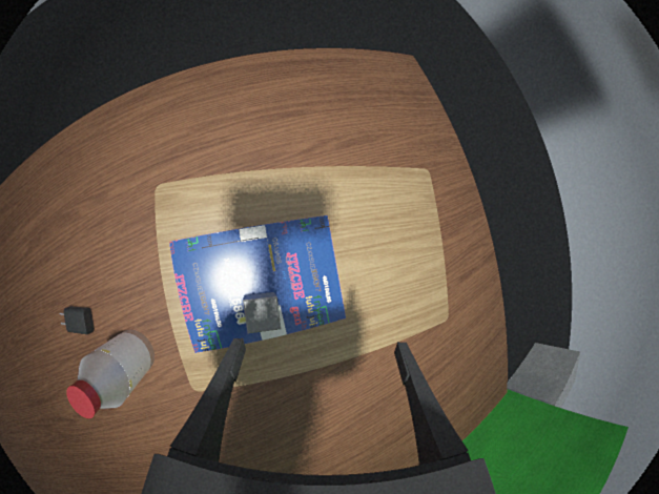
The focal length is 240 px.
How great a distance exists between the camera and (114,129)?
20.1cm

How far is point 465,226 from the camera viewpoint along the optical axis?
38.4 cm

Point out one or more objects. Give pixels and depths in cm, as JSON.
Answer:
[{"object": "bottle", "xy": [110, 373], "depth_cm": 12.1}, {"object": "plug", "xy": [78, 320], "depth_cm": 16.1}, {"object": "cube", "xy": [262, 312], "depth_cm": 21.9}, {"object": "book", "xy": [256, 270], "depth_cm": 25.2}]

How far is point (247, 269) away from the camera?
0.248 metres

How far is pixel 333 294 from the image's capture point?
0.919 ft

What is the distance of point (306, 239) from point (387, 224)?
121 millimetres

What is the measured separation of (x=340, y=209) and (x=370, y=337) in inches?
6.98

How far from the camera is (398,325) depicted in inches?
12.77

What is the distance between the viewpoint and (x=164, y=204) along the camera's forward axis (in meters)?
0.229

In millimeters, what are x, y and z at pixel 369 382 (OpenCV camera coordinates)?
(58, 196, 305)

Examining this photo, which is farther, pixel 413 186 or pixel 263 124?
pixel 413 186

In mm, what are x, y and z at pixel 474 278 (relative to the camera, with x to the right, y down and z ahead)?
(272, 58, 388)

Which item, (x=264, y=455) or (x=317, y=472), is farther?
(x=317, y=472)

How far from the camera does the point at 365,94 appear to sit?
0.329 metres

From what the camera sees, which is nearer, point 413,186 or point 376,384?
point 376,384

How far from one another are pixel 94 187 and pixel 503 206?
97.12 inches

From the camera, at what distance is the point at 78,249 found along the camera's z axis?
182 mm

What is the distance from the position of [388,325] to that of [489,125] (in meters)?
2.500
